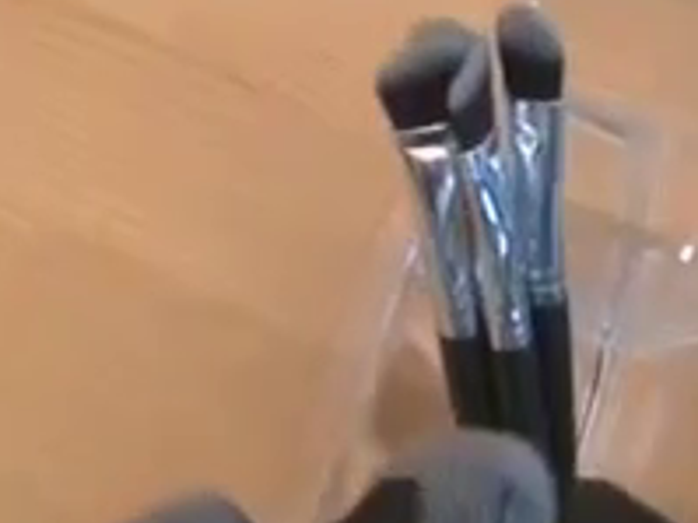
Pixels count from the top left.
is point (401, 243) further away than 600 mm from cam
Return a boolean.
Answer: False
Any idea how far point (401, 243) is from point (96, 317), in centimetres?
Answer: 6.9 cm
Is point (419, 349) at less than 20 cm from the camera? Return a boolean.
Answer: False
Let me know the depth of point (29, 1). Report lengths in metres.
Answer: 0.256 m
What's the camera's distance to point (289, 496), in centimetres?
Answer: 24.4 cm
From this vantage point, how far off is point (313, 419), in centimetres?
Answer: 24.8 cm
